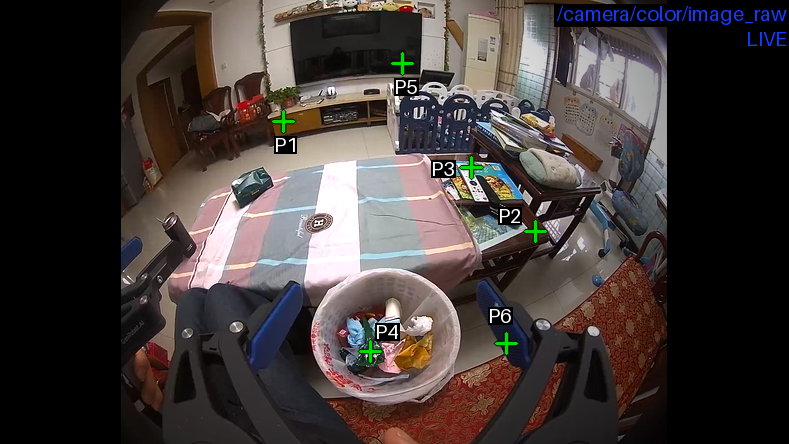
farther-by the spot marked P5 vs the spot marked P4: 184.4 centimeters
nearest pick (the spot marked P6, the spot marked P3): The spot marked P6
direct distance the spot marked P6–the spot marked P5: 303.8 centimeters
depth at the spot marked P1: 208.0 centimeters
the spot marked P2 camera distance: 54.8 centimeters
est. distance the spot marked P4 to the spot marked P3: 69.4 centimeters
